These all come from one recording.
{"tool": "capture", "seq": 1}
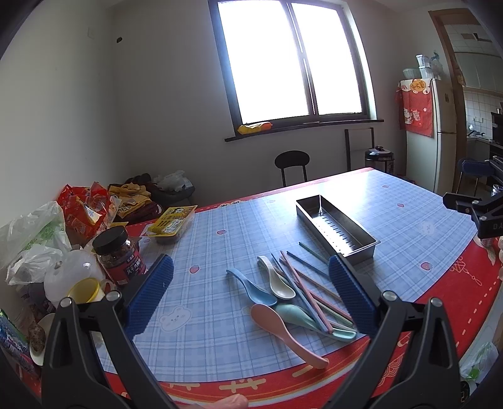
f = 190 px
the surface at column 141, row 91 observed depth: 1.1 m
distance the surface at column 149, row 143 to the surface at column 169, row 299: 1.3 m
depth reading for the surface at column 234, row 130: 1.4 m
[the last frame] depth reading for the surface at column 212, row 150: 1.4 m
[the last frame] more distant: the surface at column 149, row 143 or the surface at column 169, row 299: the surface at column 149, row 143
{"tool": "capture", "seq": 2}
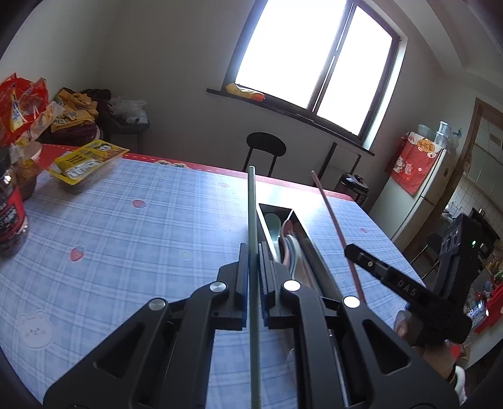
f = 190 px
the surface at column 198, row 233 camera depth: 0.3 m
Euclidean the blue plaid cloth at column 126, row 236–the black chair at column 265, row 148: 1.0 m
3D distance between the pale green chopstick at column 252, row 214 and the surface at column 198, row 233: 0.2 m
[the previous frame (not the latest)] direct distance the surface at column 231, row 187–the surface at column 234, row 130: 0.4 m
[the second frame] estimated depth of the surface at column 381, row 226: 1.6 m
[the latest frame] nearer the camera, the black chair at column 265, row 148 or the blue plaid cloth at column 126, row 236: the blue plaid cloth
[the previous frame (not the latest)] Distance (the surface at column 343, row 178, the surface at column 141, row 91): 1.5 m
